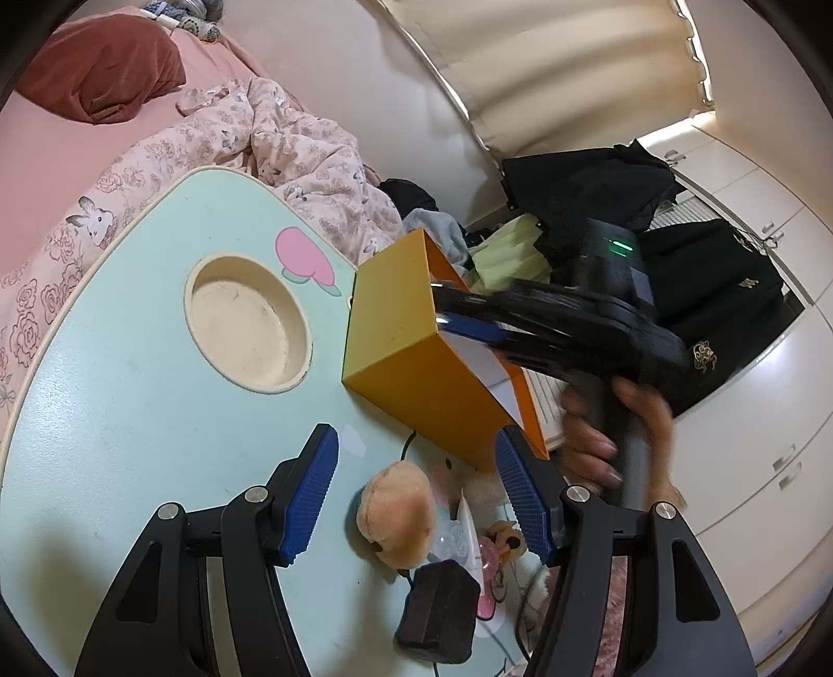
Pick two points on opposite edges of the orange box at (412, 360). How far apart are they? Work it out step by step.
Actual size ≈ 17.7 cm
Edge pixels: (373, 257), (447, 452)
Apparent size = √((447 - 373)² + (452 - 257)²) = 209 px
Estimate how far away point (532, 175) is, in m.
1.193
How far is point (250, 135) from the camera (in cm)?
53.4
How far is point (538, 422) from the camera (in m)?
0.347
